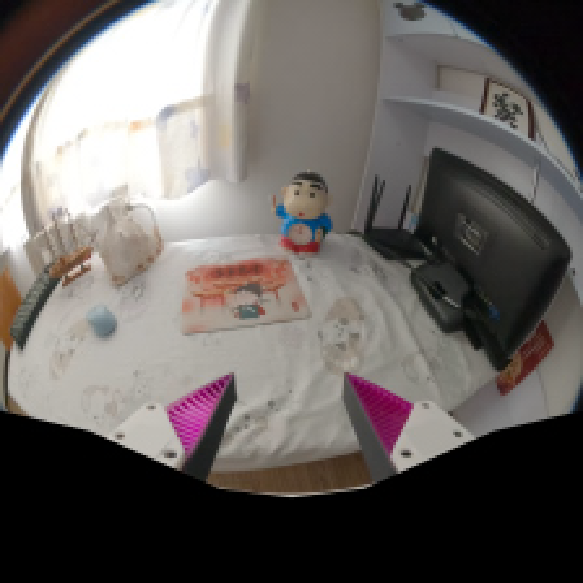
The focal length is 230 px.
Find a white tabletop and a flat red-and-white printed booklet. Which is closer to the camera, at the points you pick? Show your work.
White tabletop: at (287, 360), depth ≈ 38.7 cm
Flat red-and-white printed booklet: at (243, 292), depth ≈ 49.3 cm
Comparison: 38.7 < 49.3
Closer: white tabletop
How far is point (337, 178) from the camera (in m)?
0.795
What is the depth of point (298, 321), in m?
0.454
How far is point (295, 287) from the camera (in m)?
0.524
